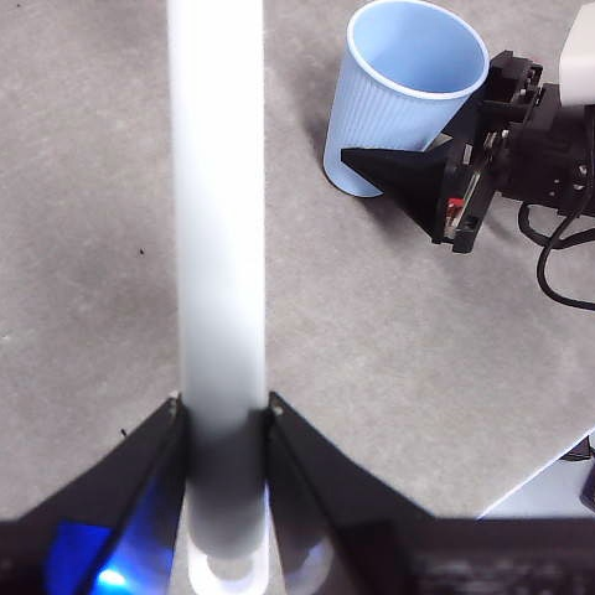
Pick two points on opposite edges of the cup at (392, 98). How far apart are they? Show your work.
Actual span ≈ 7.6 cm
Edge pixels: (343, 54), (436, 136)
Span in pixels = √((436 - 343)² + (136 - 54)²) = 124 px
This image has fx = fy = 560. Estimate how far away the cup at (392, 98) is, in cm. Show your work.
Depth = focal length · actual span / span in pixels = 560 · 7.6 / 124 = 34.3 cm
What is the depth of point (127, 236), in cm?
39.2
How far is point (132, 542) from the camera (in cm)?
8.4
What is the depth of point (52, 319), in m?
0.365
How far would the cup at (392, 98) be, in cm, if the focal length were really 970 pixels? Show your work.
Depth = focal length · actual span / span in pixels = 970 · 7.6 / 124 = 59.5 cm
